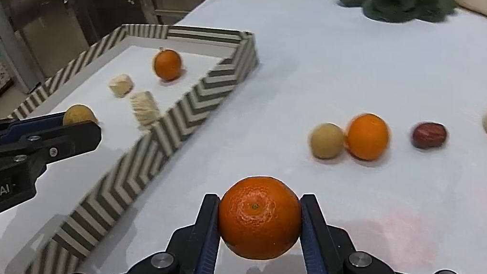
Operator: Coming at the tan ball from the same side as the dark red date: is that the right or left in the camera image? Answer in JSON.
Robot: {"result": "right"}
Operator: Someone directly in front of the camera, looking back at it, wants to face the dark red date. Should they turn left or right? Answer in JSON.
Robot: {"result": "left"}
